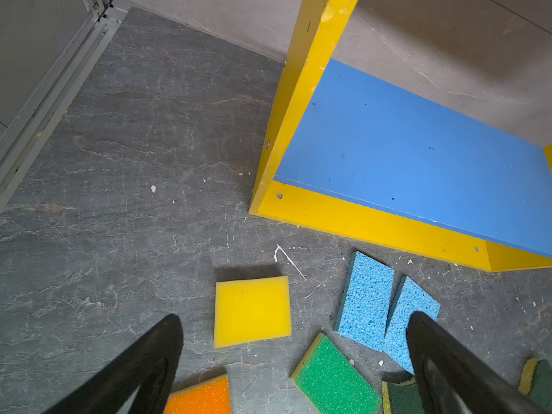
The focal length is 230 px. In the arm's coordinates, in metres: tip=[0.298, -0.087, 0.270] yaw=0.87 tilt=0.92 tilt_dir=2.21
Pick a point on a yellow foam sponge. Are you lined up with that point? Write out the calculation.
Yellow foam sponge: at (253, 311)
Where the gripper would land, going straight down: (241, 315)
Error right in the picture: about 0.014 m
Error up in the picture: about 0.004 m
Picture right, in the arm's axes = (cos(yaw), sin(yaw)) = (cos(0.87), sin(0.87)) = (0.645, 0.764)
Picture up, in the arm's axes = (-sin(yaw), cos(yaw)) = (-0.764, 0.645)
Move = error right * picture right + error up * picture up = 0.014 * (0.645, 0.764) + 0.004 * (-0.764, 0.645) = (0.006, 0.013) m
New position = tip + move = (0.298, -0.087) + (0.006, 0.013) = (0.304, -0.074) m
Distance to move = sqrt(0.006^2 + 0.013^2) = 0.014 m
Lined up (within 0.02 m)? 0.014 < 0.02, so yes
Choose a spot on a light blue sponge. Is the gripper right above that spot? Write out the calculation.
Light blue sponge: at (366, 296)
Where the gripper would land, going straight down: (241, 315)
Error right in the picture: about 0.195 m
Error up in the picture: about 0.022 m
Picture right, in the arm's axes = (cos(yaw), sin(yaw)) = (cos(0.87), sin(0.87)) = (0.645, 0.764)
Picture up, in the arm's axes = (-sin(yaw), cos(yaw)) = (-0.764, 0.645)
Move = error right * picture right + error up * picture up = 0.195 * (0.645, 0.764) + 0.022 * (-0.764, 0.645) = (0.109, 0.163) m
New position = tip + move = (0.298, -0.087) + (0.109, 0.163) = (0.407, 0.076) m
Distance to move = sqrt(0.109^2 + 0.163^2) = 0.196 m
Lined up (within 0.02 m)? 0.196 >= 0.02, so no
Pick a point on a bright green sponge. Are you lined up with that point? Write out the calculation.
Bright green sponge: at (327, 378)
Where the gripper would land, going straight down: (241, 315)
Error right in the picture: about 0.119 m
Error up in the picture: about -0.073 m
Picture right, in the arm's axes = (cos(yaw), sin(yaw)) = (cos(0.87), sin(0.87)) = (0.645, 0.764)
Picture up, in the arm's axes = (-sin(yaw), cos(yaw)) = (-0.764, 0.645)
Move = error right * picture right + error up * picture up = 0.119 * (0.645, 0.764) + (-0.073) * (-0.764, 0.645) = (0.133, 0.044) m
New position = tip + move = (0.298, -0.087) + (0.133, 0.044) = (0.431, -0.043) m
Distance to move = sqrt(0.133^2 + 0.044^2) = 0.140 m
Lined up (within 0.02 m)? 0.140 >= 0.02, so no
